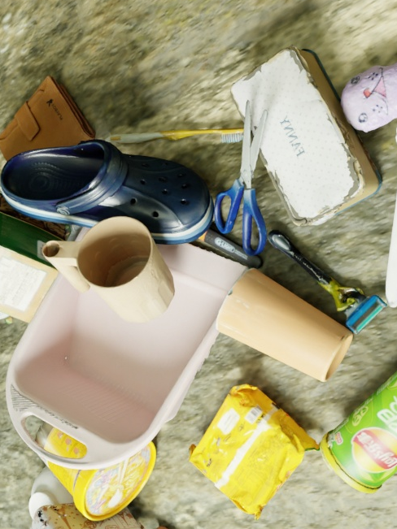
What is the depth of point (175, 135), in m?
0.859
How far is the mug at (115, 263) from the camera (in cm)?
81.6
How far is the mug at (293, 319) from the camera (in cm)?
77.2
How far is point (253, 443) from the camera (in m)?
0.802
